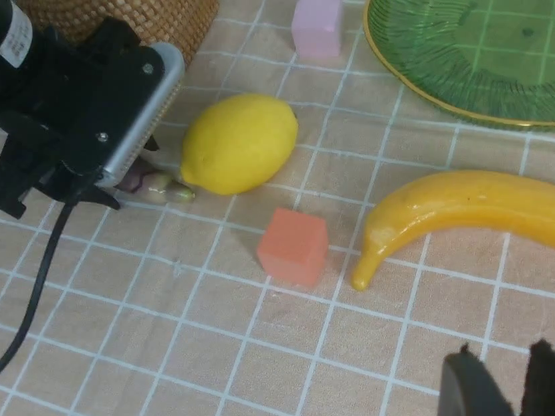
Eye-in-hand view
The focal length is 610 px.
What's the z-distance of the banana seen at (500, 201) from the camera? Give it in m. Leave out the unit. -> 0.376
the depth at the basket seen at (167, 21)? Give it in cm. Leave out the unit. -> 48.0
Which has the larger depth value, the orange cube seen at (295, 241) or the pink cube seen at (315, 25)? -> pink cube
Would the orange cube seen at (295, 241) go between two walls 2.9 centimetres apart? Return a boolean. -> false
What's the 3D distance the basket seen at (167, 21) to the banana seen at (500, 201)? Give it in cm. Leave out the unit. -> 28.8
